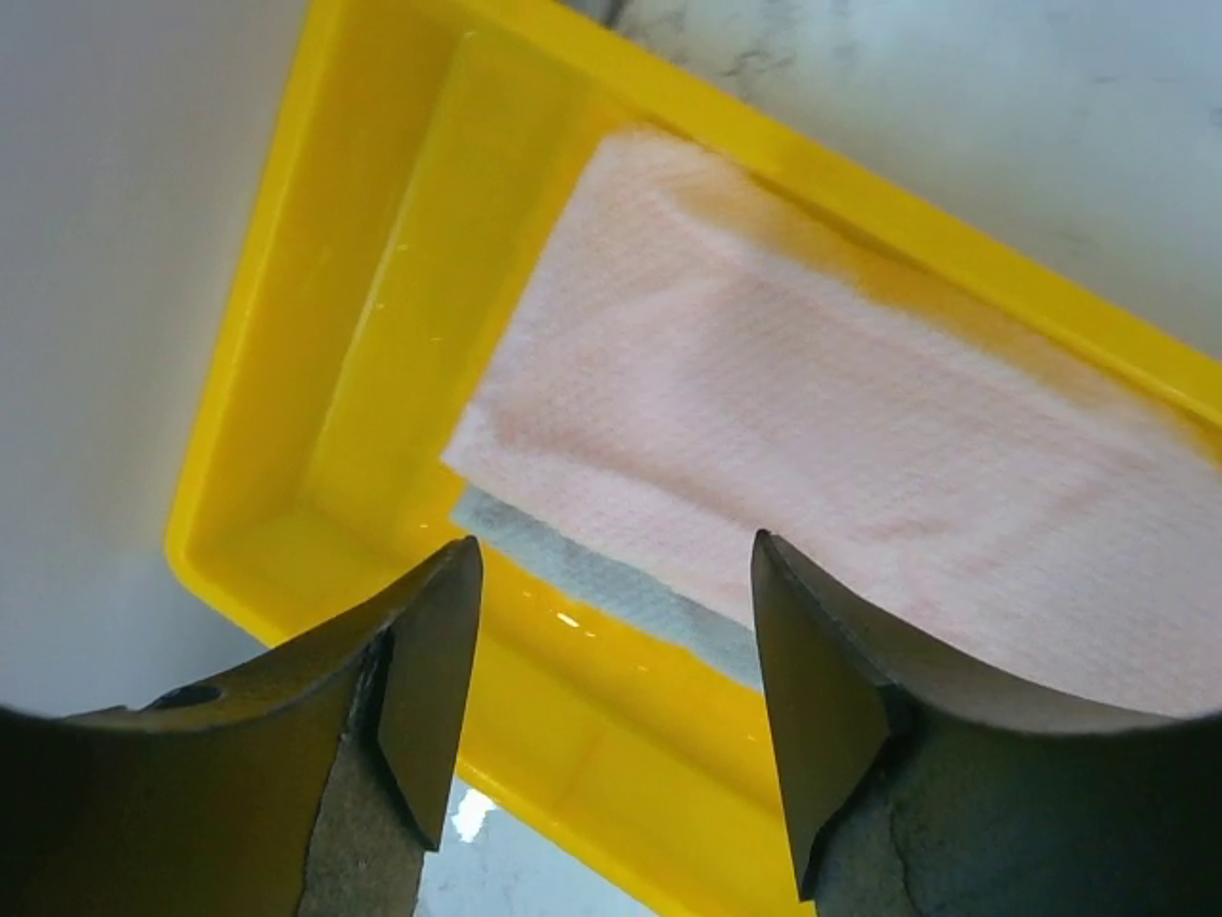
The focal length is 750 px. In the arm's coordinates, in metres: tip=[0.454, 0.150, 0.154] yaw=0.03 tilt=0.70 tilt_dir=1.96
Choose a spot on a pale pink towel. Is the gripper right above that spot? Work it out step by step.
Pale pink towel: at (694, 390)
Going straight down, the gripper lands at: (704, 450)
Offset right in the image ≈ -0.004 m
Offset up in the image ≈ 0.019 m
Image right, in the arm's axes = (cos(yaw), sin(yaw)) = (cos(0.03), sin(0.03)) = (1.000, 0.030)
Image up, in the arm's axes = (-sin(yaw), cos(yaw)) = (-0.030, 1.000)
Move = offset right * image right + offset up * image up = -0.004 * (1.000, 0.030) + 0.019 * (-0.030, 1.000) = (-0.005, 0.019) m
New position = tip + move = (0.454, 0.150) + (-0.005, 0.019) = (0.449, 0.169) m
Length of the move = sqrt((-0.005)^2 + 0.019^2) = 0.01965 m
Lined up (within 0.02 m)? 0.01965 < 0.02, so yes
